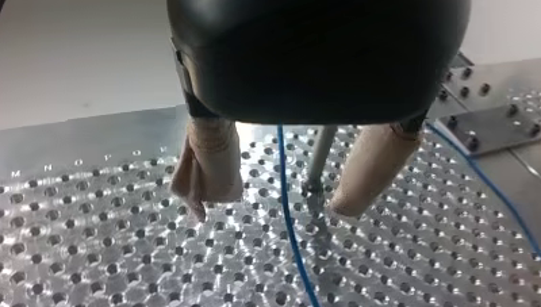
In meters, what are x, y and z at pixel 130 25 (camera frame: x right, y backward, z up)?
(-0.150, -0.447, 0.138)

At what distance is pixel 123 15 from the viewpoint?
0.460 meters

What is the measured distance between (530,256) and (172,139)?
0.929 ft

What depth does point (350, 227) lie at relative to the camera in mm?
293

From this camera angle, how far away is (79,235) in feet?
0.853

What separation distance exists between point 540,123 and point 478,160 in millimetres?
111

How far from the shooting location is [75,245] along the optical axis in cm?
25.5

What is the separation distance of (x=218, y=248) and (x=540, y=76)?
44.0cm

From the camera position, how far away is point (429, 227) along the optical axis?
0.302m

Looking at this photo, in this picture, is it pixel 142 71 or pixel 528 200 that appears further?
pixel 142 71

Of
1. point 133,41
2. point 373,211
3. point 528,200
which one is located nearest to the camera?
point 373,211

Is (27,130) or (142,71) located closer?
(27,130)

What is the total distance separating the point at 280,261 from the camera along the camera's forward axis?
0.874ft

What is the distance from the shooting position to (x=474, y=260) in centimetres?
28.8

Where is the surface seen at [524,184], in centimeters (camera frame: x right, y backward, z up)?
(21.5, -34.9, -2.6)

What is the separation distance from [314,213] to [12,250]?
19.5cm

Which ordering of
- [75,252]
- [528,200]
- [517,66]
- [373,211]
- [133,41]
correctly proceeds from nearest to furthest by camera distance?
[75,252]
[373,211]
[528,200]
[133,41]
[517,66]

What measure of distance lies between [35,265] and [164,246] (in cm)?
7.4

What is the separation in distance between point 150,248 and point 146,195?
4.4 cm

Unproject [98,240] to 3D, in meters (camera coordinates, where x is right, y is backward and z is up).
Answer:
(-0.109, -0.260, -0.055)

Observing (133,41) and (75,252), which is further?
(133,41)

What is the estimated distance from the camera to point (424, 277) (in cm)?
27.2

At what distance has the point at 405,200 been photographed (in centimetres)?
31.8
